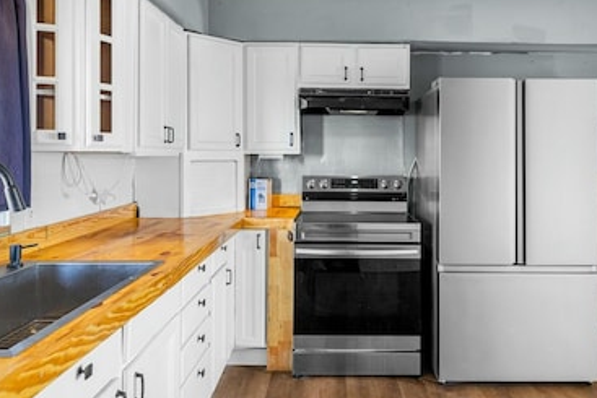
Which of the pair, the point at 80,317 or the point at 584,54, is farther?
the point at 584,54

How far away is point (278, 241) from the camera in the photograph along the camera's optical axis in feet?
10.7

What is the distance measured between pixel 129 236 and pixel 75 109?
67 cm

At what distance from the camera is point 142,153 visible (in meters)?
2.61

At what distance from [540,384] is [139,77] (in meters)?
2.73

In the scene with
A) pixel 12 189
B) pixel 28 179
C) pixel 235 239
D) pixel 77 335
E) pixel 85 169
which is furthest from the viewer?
pixel 235 239

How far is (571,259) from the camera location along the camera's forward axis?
9.60 ft

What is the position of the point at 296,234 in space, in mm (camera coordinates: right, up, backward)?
(-3, -202, -3171)

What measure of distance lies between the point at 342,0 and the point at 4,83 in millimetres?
2209

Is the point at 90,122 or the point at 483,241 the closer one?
the point at 90,122

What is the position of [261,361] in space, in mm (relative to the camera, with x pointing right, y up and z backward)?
(-217, -982, -3407)

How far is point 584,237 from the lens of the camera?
114 inches

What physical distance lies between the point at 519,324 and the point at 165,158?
7.37 ft

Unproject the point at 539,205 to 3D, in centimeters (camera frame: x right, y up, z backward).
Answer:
(135, -4, -291)

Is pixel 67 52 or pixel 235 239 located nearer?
pixel 67 52

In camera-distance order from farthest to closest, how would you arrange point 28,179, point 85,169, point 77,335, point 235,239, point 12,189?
point 235,239
point 85,169
point 28,179
point 12,189
point 77,335

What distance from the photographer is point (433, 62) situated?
3.78 m

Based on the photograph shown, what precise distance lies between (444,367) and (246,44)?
7.70 feet

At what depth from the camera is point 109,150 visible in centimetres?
232

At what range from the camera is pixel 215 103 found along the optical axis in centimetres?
333

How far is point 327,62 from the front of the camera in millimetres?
3491

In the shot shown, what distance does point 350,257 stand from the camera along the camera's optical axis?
123 inches

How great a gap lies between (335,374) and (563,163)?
1.77 meters
